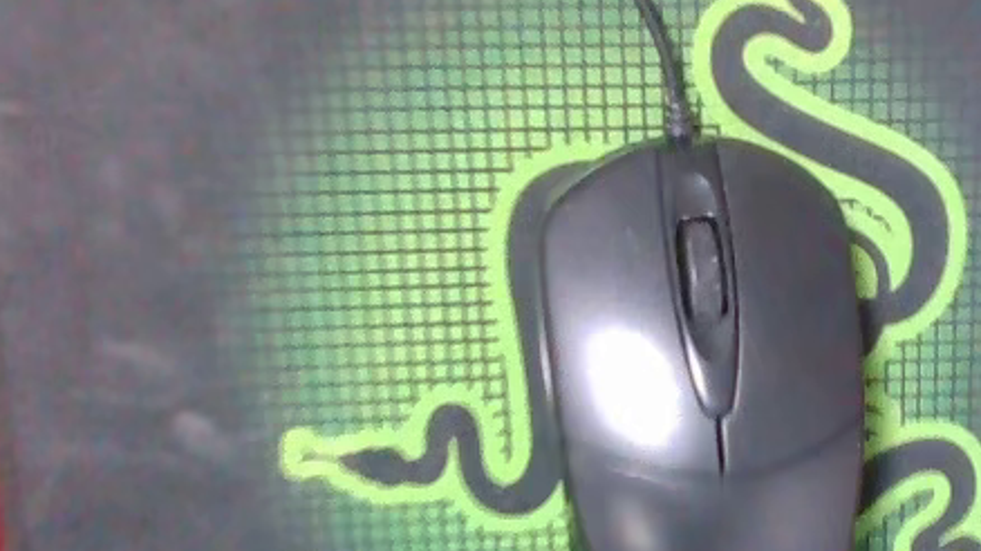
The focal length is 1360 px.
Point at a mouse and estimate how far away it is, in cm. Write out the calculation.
Position in the image: (704, 352)
Edge pixels: (546, 372), (861, 358)
Size in the image = √((861 - 546)² + (372 - 358)²) = 315 px
Actual size ≈ 5.8 cm
Depth = focal length · actual size / size in the image = 1360 · 5.8 / 315 = 25.0 cm
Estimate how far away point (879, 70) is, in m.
0.265
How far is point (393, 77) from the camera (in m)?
0.255
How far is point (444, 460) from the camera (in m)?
0.273
